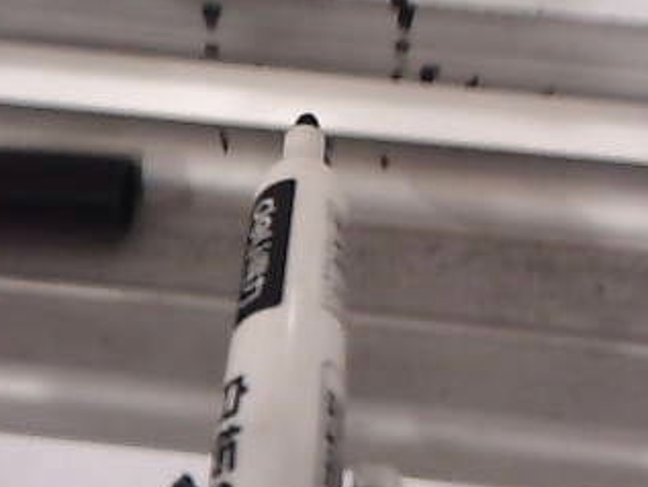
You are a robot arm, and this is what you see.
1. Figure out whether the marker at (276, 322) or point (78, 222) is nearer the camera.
the marker at (276, 322)
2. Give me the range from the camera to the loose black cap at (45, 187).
17.7 cm
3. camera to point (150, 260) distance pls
17.3 cm
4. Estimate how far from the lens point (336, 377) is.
11.4 cm
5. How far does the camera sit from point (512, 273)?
17.4 cm
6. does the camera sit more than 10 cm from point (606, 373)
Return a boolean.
true
